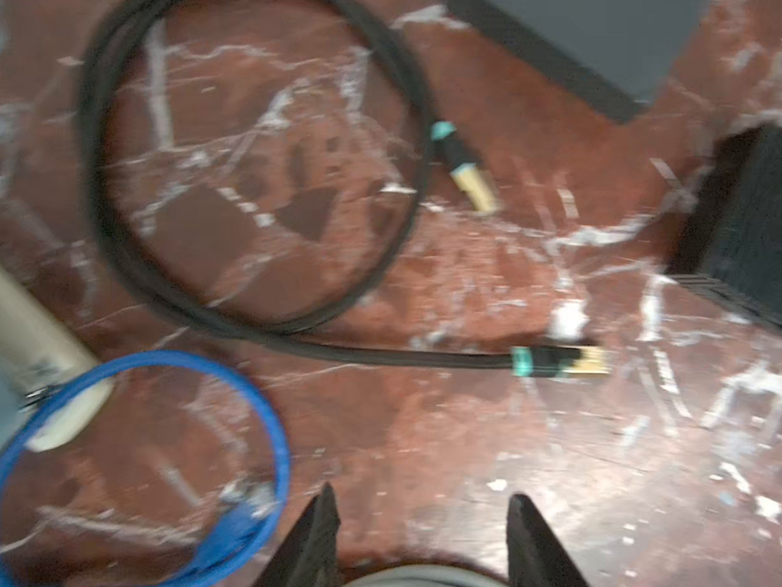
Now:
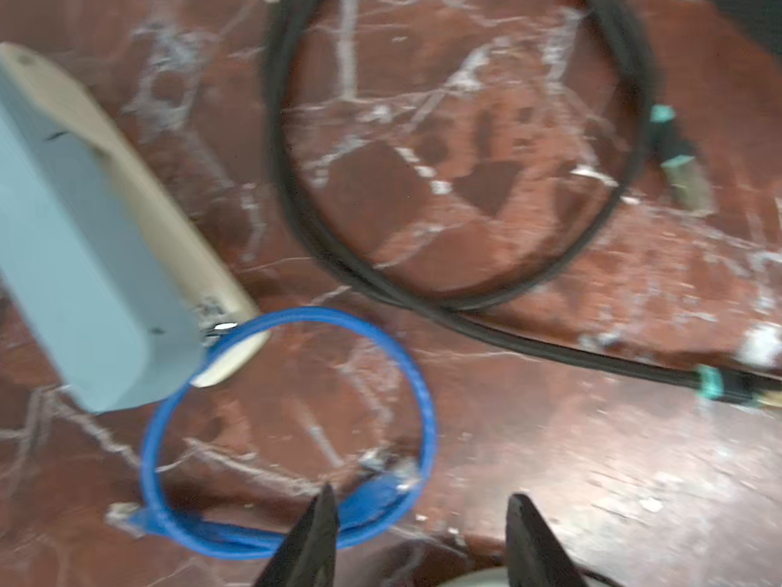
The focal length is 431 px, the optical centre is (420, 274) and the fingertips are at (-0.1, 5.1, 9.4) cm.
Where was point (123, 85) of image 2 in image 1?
out of view
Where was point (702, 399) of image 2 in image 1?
[523, 378]
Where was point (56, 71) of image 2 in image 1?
out of view
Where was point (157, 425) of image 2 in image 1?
out of view
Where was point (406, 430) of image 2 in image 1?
[261, 457]
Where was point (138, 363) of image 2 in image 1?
out of view
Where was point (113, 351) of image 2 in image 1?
out of view
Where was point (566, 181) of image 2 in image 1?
[377, 199]
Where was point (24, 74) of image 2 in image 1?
out of view
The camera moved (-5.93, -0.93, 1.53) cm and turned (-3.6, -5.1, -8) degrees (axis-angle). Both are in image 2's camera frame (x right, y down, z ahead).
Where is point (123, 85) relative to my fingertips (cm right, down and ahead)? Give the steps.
Match in image 1: out of view, so can't triangulate
Depth by eye ≈ 20.0 cm
Right of the camera ≈ -13.8 cm
Down from the camera ≈ -8.2 cm
From the fingertips = (right, down, depth) − fingertips = (-13.8, -8.2, 20.0) − (-0.1, 5.1, 9.4) = (-13.7, -13.3, 10.6) cm
Would the fingertips close on that exact spot? no
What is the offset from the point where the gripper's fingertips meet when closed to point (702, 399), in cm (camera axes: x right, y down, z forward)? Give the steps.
Match in image 1: (523, 378)
Lens distortion: small
Corrected for the turn = (523, 378) rotated by (3.6, 5.1, 8) degrees = (549, 368)
Shift in x = 549 − 702 = -153 px
Pixels from centre = 549 − 420 = 129 px
Depth = (focal length × move right − pixels from centre × move ahead) ÷ shift = (431 × (-5.93) − 129 × 1.53) ÷ (-153) = (-2555.83 − 197.37) ÷ (-153) = -2753.2 ÷ (-153) = 18.0 cm
Right of the camera ≈ 11.8 cm
Down from the camera ≈ 4.9 cm
From the fingertips = (right, down, depth) − fingertips = (11.8, 4.9, 18.0) − (-0.1, 5.1, 9.4) = (11.9, -0.2, 8.6) cm
Would the fingertips close on that exact spot? no
